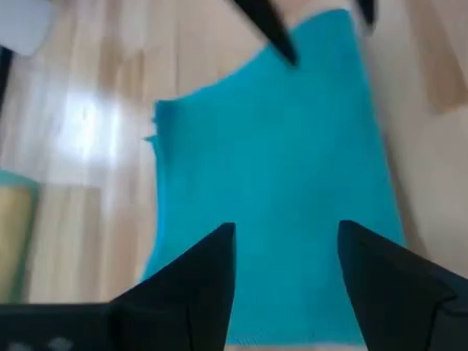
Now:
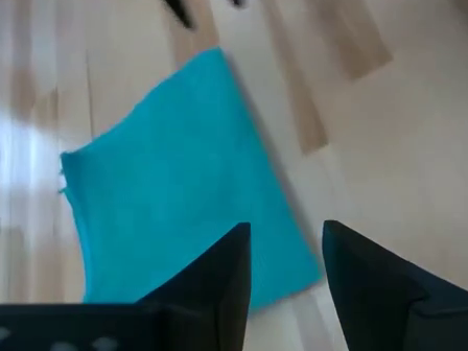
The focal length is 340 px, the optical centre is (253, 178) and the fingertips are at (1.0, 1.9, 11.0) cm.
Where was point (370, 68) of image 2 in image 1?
out of view
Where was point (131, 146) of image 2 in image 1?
[224, 105]
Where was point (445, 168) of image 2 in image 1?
out of view
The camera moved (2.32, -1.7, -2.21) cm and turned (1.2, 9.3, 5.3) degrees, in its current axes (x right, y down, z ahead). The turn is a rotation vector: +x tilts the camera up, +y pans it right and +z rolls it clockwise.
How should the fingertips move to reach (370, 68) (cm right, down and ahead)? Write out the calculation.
Same point in image 1: out of view, so can't triangulate
Depth ≈ 16.5 cm
Right of the camera = (x − centre x) × depth / focal length = (370 − 253) × 16.5 / 340 = 5.7 cm
Down from the camera = (y − centre y) × depth / focal length = (68 − 178) × 16.5 / 340 = -5.3 cm
Offset = (right, down, depth) − fingertips = (5.7, -5.3, 16.5) − (1.0, 1.9, 11.0) = (4.7, -7.2, 5.5) cm
Between the fingers? no
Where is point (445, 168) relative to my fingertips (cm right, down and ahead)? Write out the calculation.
Same point in image 1: out of view, so can't triangulate
Depth ≈ 14.0 cm
Right of the camera = (x − centre x) × depth / focal length = (445 − 253) × 14.0 / 340 = 7.9 cm
Down from the camera = (y − centre y) × depth / focal length = (168 − 178) × 14.0 / 340 = -0.4 cm
Offset = (right, down, depth) − fingertips = (7.9, -0.4, 14.0) − (1.0, 1.9, 11.0) = (6.9, -2.3, 3.0) cm
Between the fingers? no
